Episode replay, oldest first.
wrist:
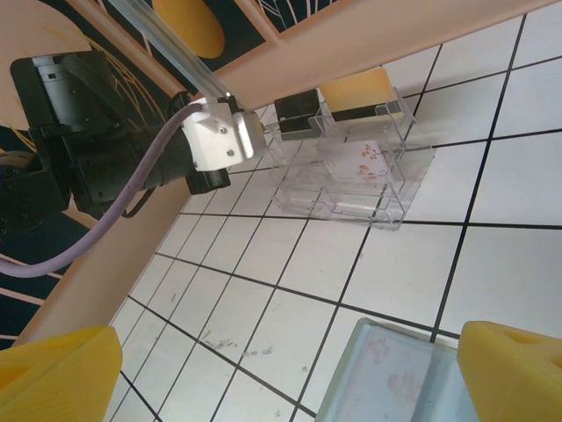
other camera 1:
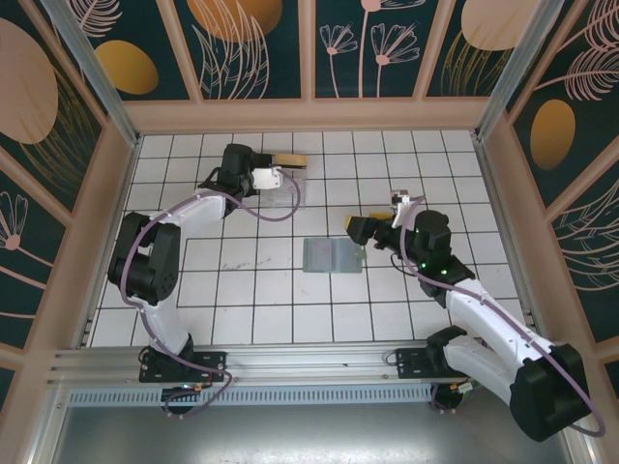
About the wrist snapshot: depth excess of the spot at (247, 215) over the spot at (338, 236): 16.2 cm.
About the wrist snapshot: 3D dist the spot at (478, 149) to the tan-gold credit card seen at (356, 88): 13.7 cm.
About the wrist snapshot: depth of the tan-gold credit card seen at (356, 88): 34.8 cm.
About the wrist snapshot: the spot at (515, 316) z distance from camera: 24.3 cm.
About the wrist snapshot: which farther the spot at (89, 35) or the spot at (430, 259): The spot at (89, 35).
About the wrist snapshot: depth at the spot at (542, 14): 39.2 cm.
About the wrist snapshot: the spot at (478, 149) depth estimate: 34.4 cm.
